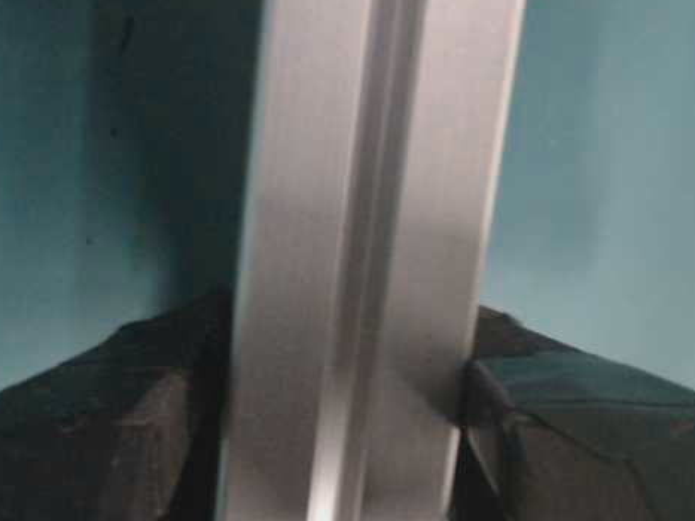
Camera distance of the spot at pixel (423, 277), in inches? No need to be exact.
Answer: About 5 in
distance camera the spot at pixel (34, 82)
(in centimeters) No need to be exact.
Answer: About 16 cm
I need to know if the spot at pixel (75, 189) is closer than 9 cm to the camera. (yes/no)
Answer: No
